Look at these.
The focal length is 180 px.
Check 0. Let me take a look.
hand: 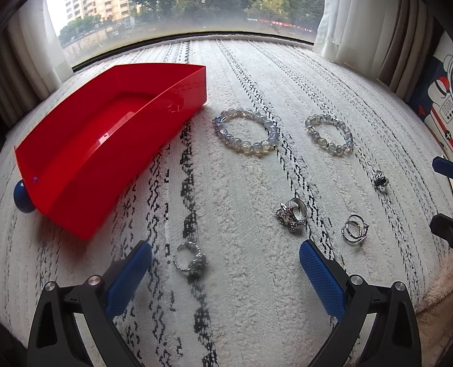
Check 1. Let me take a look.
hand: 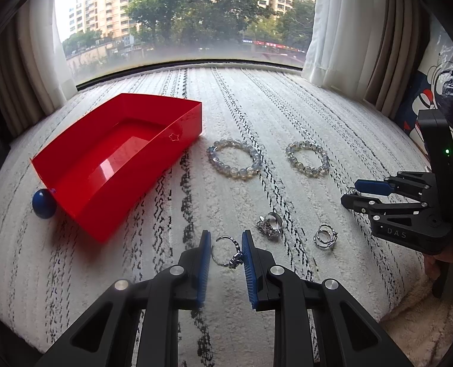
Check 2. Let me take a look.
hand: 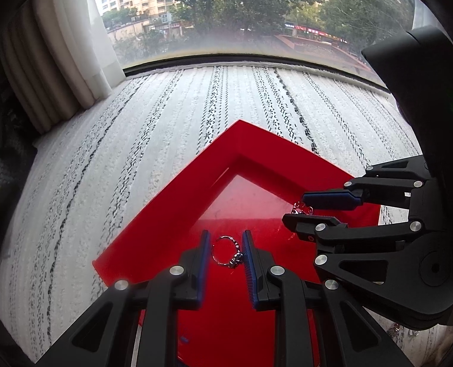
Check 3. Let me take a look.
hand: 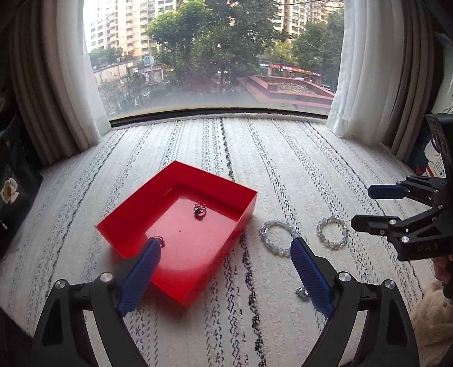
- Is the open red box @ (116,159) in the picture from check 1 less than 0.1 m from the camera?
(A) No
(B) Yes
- A
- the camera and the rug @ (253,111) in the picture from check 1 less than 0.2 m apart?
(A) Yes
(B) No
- B
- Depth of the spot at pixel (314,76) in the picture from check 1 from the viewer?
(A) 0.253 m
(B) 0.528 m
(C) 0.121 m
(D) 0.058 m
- B
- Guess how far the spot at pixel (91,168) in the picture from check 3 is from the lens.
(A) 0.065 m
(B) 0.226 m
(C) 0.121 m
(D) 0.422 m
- D
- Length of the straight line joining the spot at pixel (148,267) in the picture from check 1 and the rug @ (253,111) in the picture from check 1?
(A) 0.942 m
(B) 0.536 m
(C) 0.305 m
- C
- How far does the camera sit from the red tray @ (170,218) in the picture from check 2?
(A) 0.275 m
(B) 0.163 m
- B
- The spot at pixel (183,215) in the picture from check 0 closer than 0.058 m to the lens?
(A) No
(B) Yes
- A
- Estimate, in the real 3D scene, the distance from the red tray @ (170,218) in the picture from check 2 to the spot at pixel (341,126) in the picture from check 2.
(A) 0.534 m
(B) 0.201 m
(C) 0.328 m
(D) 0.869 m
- C
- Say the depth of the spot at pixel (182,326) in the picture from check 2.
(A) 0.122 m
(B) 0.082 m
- A
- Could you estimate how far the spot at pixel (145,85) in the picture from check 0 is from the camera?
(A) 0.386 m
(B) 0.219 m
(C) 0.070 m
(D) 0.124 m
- B
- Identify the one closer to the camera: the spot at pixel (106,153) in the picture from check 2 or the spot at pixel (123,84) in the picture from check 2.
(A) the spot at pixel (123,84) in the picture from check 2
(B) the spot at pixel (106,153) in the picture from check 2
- B
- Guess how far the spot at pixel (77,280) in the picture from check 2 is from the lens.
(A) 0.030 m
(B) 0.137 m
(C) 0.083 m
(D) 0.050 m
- B
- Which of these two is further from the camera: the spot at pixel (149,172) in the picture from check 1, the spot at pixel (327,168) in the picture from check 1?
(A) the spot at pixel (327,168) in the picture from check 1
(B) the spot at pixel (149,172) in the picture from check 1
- A
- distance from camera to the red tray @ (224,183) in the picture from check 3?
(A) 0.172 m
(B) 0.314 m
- B
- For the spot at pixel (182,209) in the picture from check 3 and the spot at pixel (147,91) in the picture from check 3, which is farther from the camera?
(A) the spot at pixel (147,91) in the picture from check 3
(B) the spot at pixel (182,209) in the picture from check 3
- A
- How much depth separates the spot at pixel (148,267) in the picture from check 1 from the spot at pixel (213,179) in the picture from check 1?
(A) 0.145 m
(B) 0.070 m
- B
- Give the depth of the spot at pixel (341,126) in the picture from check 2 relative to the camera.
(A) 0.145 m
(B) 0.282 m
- B
